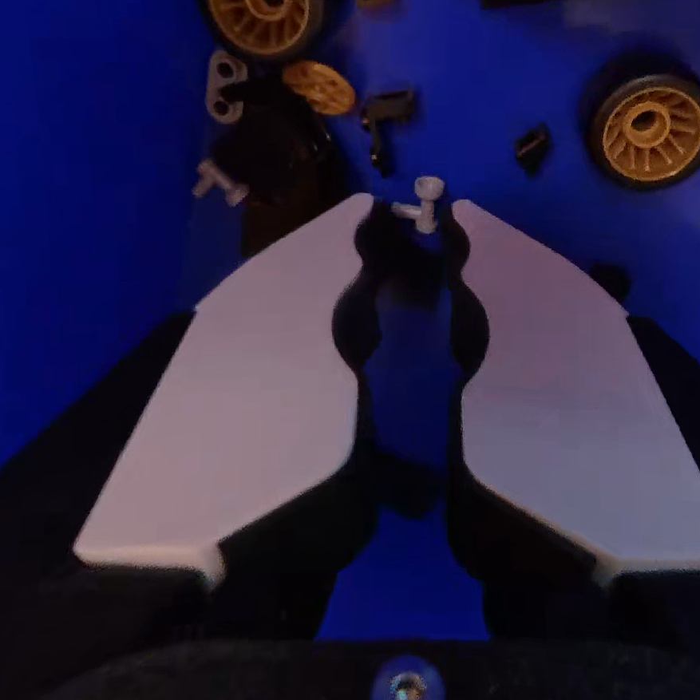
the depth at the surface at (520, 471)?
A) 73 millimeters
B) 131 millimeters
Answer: A
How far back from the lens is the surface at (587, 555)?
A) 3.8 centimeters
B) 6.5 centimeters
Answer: B
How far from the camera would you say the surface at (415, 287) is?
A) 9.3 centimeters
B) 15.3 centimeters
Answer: B
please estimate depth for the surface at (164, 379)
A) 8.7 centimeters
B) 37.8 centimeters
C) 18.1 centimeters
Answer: A
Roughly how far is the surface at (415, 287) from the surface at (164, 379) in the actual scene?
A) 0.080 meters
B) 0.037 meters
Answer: A
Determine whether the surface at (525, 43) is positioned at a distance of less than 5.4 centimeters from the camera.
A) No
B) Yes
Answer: A
